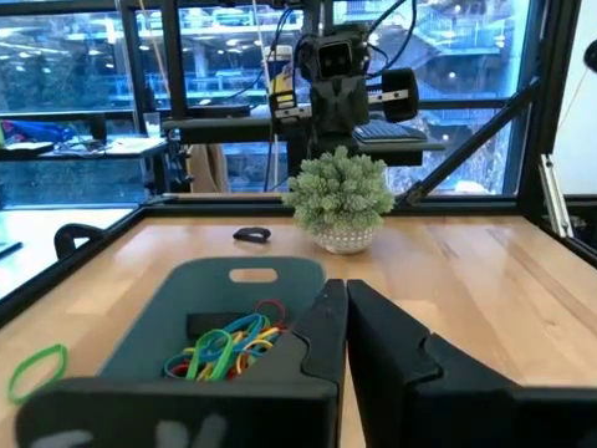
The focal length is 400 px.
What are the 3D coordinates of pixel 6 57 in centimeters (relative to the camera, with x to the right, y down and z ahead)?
(-215.4, -122.5, 294.3)

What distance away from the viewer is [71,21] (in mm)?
2877

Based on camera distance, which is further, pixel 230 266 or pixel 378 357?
pixel 230 266

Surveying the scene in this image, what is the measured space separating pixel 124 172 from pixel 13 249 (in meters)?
1.000

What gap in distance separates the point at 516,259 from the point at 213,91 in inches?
105.89

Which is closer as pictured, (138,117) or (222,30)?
(222,30)

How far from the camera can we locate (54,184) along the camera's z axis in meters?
3.364

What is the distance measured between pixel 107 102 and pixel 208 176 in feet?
3.955

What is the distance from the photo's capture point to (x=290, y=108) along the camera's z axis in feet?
1.764

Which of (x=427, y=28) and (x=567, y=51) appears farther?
(x=427, y=28)

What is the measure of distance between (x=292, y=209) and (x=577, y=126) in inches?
83.08

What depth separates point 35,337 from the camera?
0.414 meters

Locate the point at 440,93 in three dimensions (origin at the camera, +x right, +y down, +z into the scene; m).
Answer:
(0.958, -0.874, 2.716)

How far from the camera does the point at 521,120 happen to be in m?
0.741

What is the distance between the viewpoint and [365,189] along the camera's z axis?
53.3 cm

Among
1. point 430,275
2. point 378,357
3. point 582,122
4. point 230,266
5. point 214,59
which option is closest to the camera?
point 378,357

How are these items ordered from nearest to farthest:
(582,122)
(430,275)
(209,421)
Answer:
1. (209,421)
2. (430,275)
3. (582,122)

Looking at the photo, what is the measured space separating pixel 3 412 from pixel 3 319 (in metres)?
0.154

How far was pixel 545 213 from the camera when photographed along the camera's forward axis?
0.719 meters

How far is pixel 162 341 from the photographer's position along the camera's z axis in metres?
0.332

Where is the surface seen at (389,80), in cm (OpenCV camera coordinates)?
(11.4, -17.9, 50.3)

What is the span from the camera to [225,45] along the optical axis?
2.791m

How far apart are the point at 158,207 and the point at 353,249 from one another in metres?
0.431
